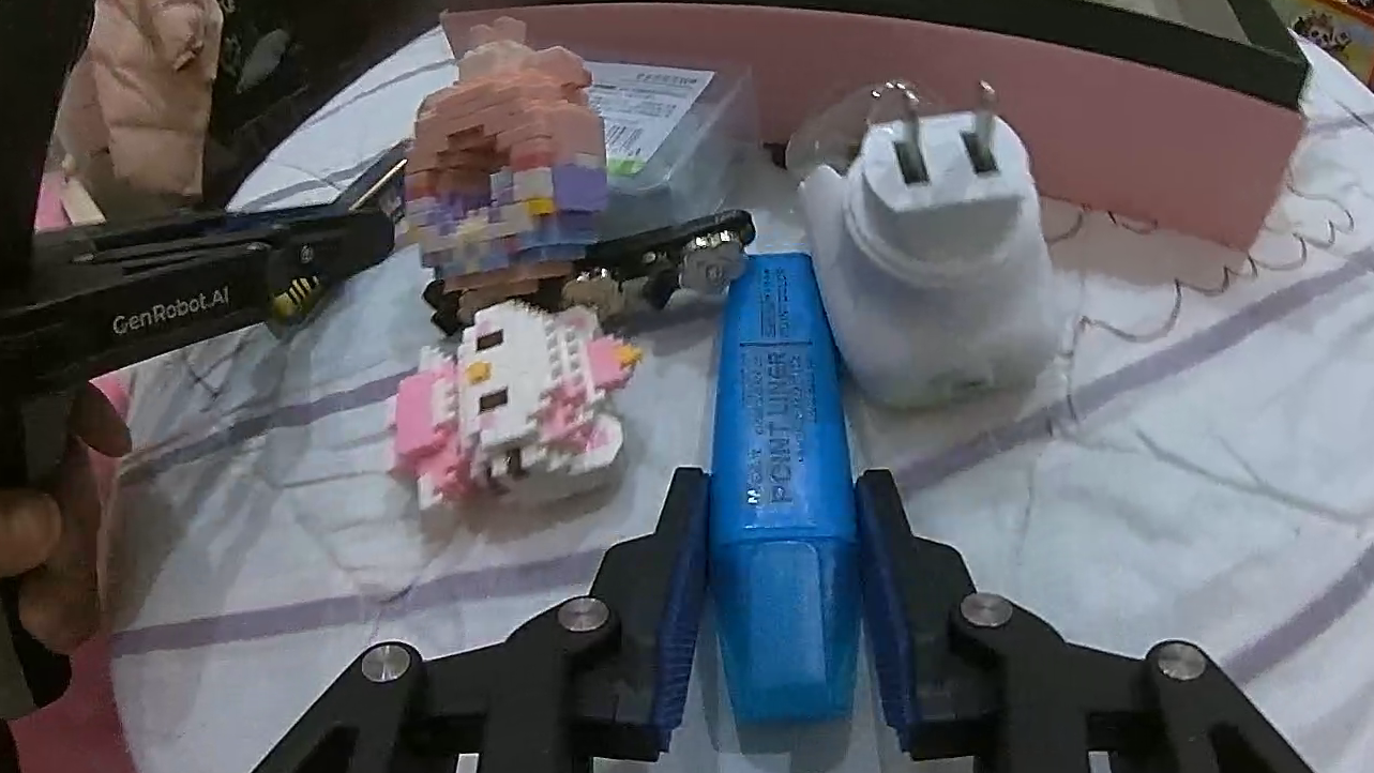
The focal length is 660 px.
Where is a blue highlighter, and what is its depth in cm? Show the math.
Location: (781, 512)
Edges: (712, 489), (853, 485)
Apparent span = sqrt((853 - 712)^2 + (489 - 485)^2) = 141 px
Real span: about 2.4 cm
Depth = focal length * real span / apparent span = 660 * 2.4 / 141 = 11.2 cm
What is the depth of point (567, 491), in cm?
12.3
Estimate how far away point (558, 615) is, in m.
0.07
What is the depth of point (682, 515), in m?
0.10
